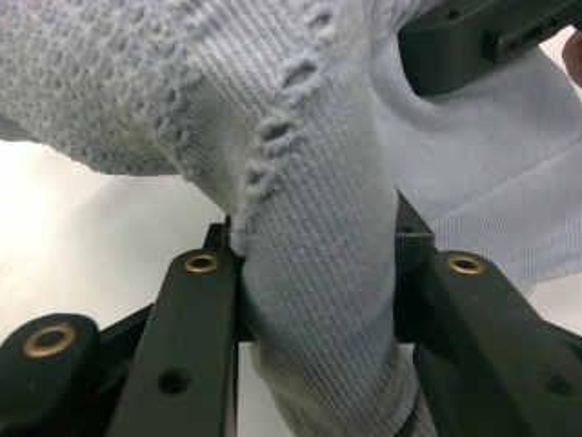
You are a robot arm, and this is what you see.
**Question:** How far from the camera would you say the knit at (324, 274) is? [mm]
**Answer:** 68 mm

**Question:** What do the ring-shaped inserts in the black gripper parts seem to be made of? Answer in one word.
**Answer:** Metal

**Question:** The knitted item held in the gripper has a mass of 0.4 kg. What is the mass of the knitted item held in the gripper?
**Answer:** The knitted item has a mass of 0.4 kg.

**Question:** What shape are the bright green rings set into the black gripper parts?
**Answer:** The rings are round, but they are brass-coloured rather than bright green.

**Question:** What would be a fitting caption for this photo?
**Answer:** Black gripper jaws pinch a bunched-up piece of pale grey-blue knitwear above a white surface.

